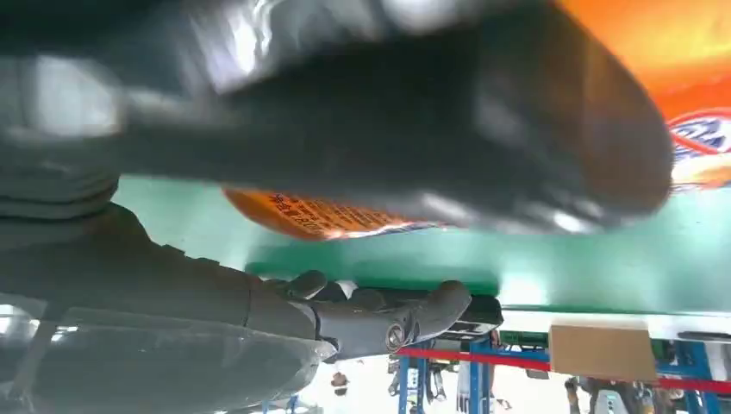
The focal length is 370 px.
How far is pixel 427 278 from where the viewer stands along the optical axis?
0.557 metres

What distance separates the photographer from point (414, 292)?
0.652 meters
